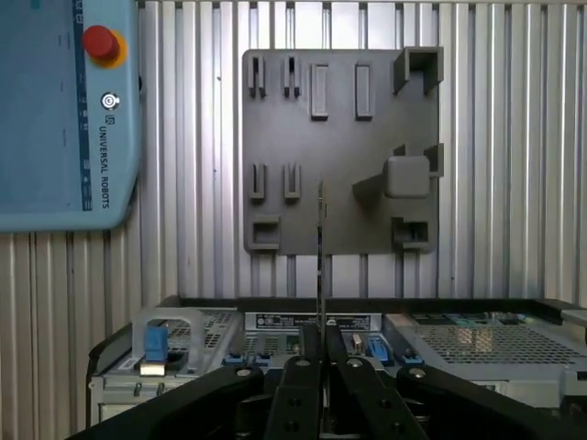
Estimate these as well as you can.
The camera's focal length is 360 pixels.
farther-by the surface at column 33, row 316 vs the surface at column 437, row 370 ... 28 centimeters.
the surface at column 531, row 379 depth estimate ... 23 centimeters.
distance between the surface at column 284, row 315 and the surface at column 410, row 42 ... 32 centimeters.
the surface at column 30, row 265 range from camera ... 39 centimeters.
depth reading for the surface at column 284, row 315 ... 38 centimeters.
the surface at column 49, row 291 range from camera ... 39 centimeters.
